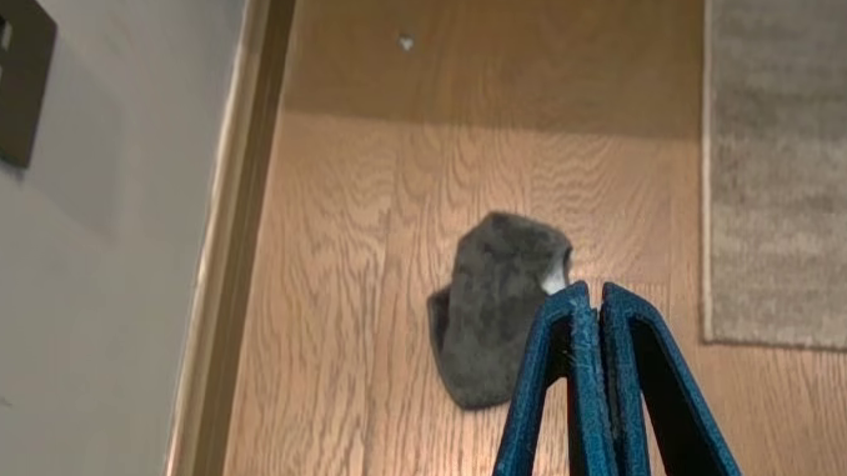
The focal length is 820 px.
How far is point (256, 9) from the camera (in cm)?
72.1
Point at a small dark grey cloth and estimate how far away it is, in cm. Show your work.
Pixel: (510, 264)
Endpoints: (448, 391), (532, 220)
Apparent span = √((532 - 448)² + (391 - 220)²) = 191 px
Actual span ≈ 16.6 cm
Distance from the camera = focal length · actual span / apparent span = 820 · 16.6 / 191 = 71.3 cm
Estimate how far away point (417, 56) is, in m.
0.780
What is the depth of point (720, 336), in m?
0.719
